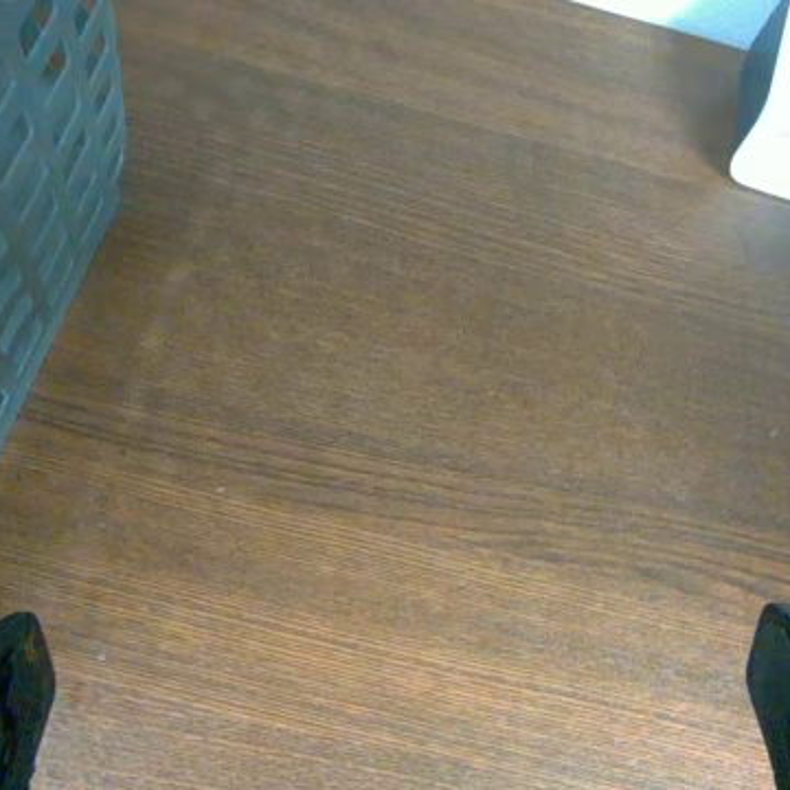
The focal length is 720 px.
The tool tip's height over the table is 10.2 inches.
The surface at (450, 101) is 0.0 inches above the table.
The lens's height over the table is 14.1 inches.
